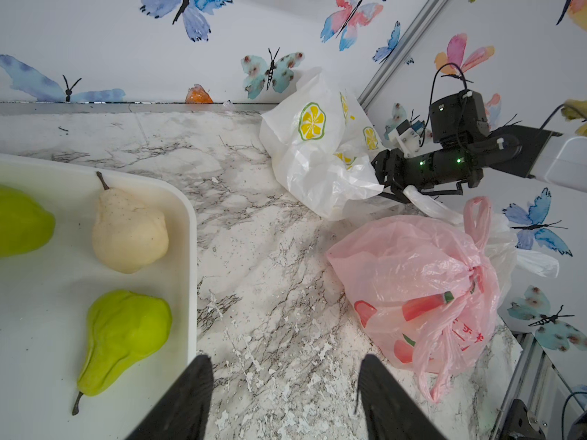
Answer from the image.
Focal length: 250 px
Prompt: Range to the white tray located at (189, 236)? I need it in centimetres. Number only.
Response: 27.3

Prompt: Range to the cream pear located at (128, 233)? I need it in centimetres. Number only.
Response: 24.5

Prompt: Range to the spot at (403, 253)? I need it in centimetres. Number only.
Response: 34.0

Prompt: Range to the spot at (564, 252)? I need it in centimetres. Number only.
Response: 55.2

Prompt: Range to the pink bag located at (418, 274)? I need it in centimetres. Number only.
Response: 32.1

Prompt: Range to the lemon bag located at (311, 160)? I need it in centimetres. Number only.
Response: 43.1

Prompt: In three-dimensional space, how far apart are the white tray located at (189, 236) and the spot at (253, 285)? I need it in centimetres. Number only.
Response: 12.2

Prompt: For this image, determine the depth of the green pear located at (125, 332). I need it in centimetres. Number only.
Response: 21.0

